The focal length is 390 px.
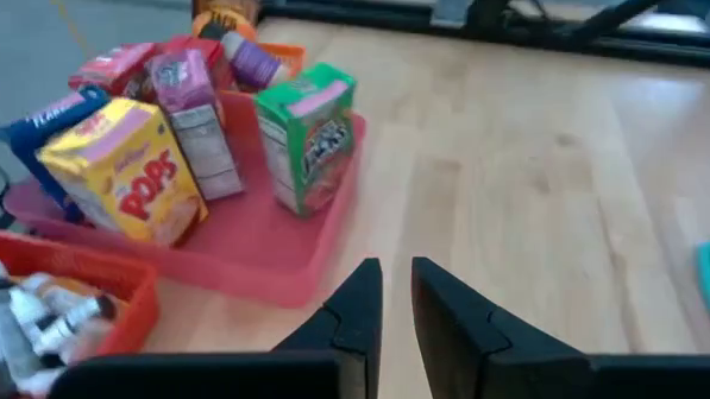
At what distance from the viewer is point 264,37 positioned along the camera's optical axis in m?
0.600

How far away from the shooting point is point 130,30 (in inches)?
93.30

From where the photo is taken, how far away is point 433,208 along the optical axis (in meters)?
0.379

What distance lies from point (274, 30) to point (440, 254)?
470 mm

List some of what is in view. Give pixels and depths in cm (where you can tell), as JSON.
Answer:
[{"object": "yellow box", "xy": [125, 175], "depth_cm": 26.7}, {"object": "red tray", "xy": [124, 293]}, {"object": "green box", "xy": [308, 135], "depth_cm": 29.9}, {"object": "pink tray", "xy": [270, 258], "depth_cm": 33.9}]

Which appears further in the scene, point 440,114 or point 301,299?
point 440,114

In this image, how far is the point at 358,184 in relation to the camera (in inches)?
15.70

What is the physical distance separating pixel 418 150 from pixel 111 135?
0.295m

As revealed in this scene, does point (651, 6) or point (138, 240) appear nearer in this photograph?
point (138, 240)

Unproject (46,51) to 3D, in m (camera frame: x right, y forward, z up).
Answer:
(-1.761, 2.193, 0.847)

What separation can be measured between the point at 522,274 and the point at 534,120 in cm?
22.9

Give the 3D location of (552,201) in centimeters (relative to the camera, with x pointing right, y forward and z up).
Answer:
(19.9, 38.5, -0.2)

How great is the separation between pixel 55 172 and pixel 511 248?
1.178 feet

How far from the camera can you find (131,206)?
0.278 meters

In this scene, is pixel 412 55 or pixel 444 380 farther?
pixel 412 55

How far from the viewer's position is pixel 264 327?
11.76 inches

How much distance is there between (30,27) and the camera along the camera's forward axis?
2.370 m

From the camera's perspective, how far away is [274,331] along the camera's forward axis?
29.6 centimetres
